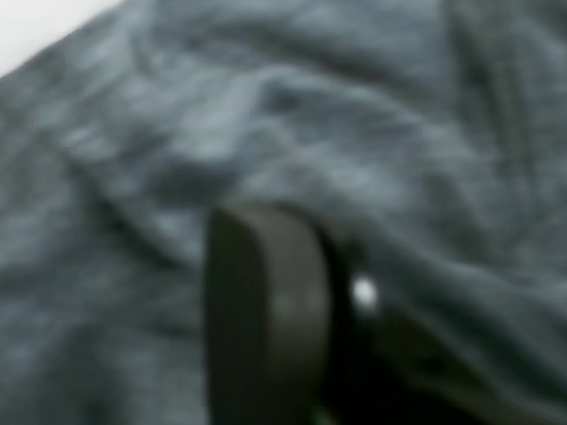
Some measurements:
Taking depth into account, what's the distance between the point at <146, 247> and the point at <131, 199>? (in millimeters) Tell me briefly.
It's about 12 millimeters.
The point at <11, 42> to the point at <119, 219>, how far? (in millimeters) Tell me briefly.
Estimated: 44 millimeters.
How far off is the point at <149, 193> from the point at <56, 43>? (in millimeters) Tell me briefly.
roughly 39 millimeters
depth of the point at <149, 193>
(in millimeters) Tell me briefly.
I'd say 167 millimeters.
